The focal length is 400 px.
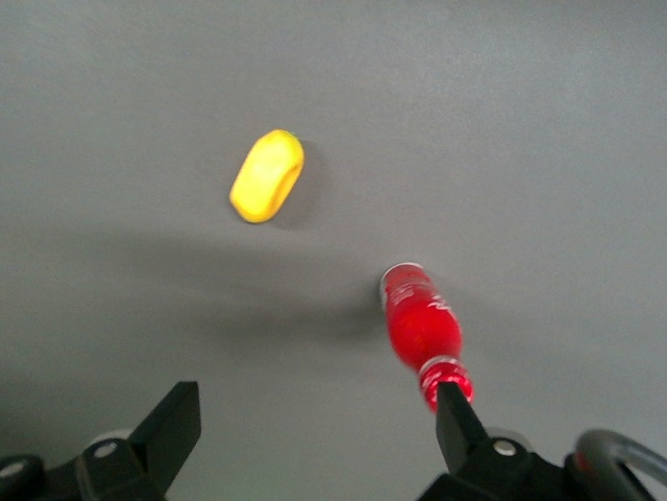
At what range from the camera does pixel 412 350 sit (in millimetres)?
252

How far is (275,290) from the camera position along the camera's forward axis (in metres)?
0.392

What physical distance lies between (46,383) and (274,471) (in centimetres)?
25.7

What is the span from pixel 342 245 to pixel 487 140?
16.2 cm

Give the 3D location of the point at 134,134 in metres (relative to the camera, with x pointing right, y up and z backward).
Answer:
(-0.183, 0.105, -0.358)

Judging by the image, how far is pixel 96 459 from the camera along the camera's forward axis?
0.304 ft

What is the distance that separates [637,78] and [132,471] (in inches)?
17.70

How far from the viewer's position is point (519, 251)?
383 mm

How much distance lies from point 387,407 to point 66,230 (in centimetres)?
36.3

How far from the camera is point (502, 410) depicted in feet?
1.386

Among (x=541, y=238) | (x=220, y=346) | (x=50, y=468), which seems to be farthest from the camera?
(x=50, y=468)

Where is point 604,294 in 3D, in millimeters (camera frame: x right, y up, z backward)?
(264, -43, -394)

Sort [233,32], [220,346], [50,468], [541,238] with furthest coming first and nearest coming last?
[50,468] > [220,346] > [541,238] > [233,32]

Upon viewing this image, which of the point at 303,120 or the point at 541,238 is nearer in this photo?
the point at 303,120

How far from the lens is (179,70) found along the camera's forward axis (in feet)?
1.136

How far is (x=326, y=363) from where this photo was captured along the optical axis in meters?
0.409

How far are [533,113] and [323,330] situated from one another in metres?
0.279

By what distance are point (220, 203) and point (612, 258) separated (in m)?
0.378

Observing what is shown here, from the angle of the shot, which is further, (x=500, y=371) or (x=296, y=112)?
(x=500, y=371)

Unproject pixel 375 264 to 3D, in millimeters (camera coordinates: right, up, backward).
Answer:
(36, -13, -386)

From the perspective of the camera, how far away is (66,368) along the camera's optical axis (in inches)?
16.16

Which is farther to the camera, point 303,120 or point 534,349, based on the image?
point 534,349

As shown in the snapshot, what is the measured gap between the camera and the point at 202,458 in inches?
17.12
